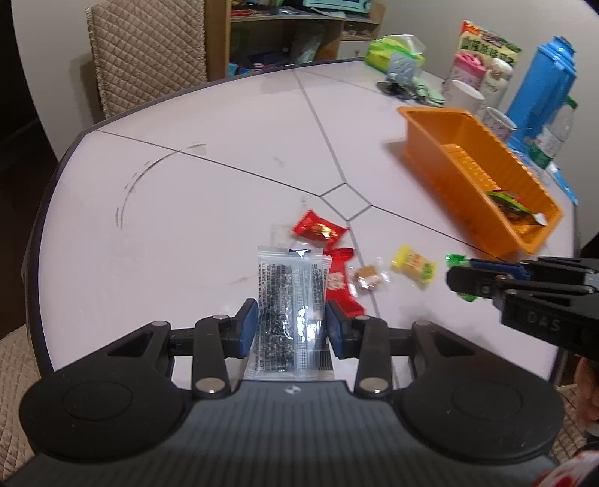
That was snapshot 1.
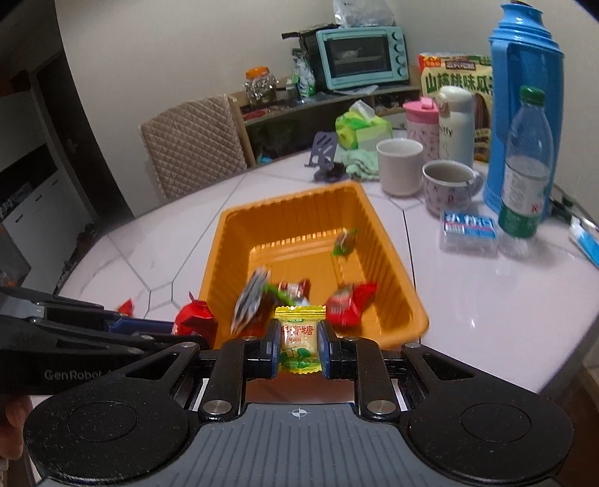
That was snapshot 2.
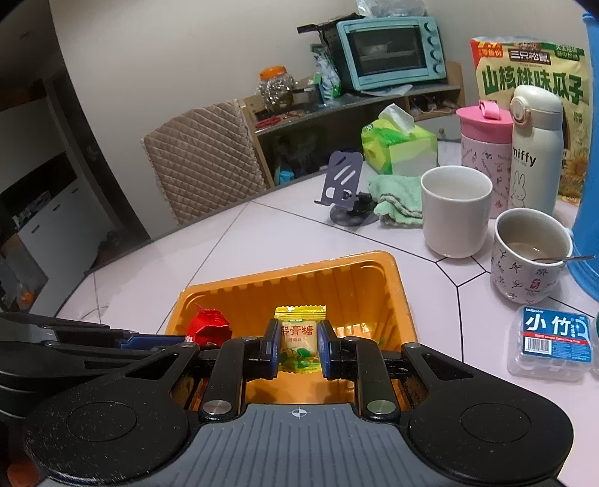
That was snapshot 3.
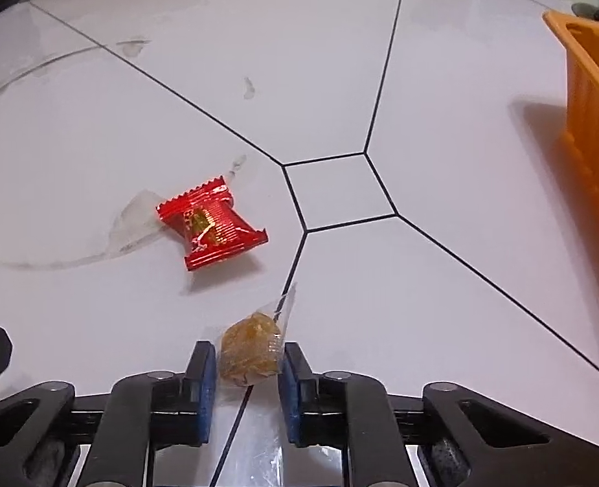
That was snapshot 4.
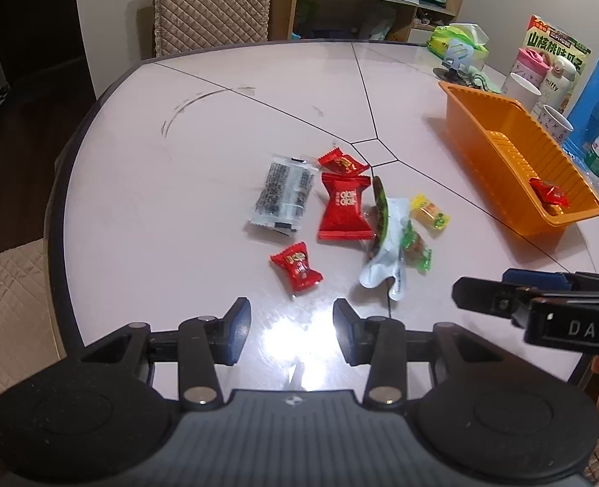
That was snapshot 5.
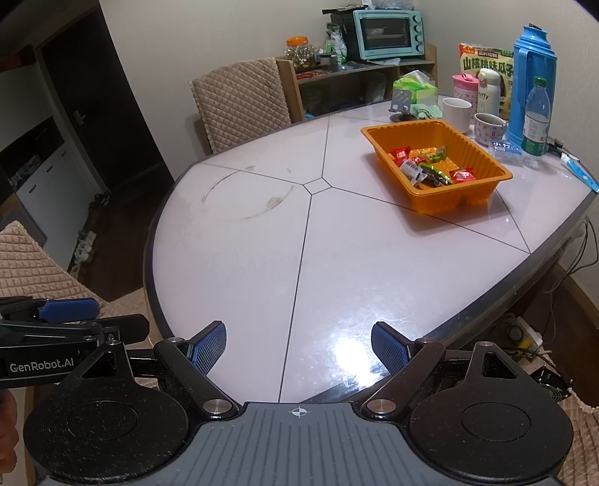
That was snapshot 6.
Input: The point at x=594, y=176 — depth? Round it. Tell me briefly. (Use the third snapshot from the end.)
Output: I'd estimate 24 centimetres.
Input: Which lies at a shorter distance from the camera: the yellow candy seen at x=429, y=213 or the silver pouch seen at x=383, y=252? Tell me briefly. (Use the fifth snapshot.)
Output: The silver pouch is closer to the camera.
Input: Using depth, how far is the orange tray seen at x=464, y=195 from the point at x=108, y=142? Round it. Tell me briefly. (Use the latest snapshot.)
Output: About 326 centimetres apart.
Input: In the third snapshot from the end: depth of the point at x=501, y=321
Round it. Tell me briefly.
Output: About 19 centimetres.
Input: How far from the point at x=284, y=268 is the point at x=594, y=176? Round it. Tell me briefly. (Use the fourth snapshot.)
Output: About 19 centimetres apart.
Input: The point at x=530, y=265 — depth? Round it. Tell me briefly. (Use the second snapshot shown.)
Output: 29 centimetres or so.
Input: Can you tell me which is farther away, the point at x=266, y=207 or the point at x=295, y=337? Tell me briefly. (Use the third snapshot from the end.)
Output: The point at x=266, y=207.
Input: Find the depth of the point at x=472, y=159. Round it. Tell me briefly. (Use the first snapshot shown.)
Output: Somewhere near 43 centimetres.
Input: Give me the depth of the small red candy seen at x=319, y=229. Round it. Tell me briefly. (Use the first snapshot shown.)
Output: 27 centimetres, roughly.
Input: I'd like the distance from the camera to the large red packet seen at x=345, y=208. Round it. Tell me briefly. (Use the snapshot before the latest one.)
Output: 28 centimetres from the camera.
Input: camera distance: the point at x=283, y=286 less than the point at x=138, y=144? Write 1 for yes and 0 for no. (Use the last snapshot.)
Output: 1
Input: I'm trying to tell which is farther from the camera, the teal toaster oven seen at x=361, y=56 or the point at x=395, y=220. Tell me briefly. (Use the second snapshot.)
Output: I think the teal toaster oven seen at x=361, y=56.
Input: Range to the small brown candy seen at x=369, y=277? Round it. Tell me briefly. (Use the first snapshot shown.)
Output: The small brown candy seen at x=369, y=277 sits about 25 centimetres away.
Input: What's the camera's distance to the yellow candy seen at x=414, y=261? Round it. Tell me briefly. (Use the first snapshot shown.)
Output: It's 27 centimetres away.
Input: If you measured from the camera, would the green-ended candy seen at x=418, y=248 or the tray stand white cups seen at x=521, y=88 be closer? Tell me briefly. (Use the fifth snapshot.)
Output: The green-ended candy is closer.
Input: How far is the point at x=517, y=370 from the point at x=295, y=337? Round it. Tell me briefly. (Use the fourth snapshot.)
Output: Estimated: 9 centimetres.
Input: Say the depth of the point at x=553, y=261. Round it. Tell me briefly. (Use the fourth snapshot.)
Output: Roughly 21 centimetres from the viewpoint.
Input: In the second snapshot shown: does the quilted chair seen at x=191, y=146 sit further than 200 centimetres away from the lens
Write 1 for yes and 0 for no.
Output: 0
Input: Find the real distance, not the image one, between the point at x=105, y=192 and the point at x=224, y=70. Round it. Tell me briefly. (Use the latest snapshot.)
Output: They're about 243 centimetres apart.
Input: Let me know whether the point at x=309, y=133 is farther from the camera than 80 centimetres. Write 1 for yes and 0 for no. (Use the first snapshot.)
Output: 0
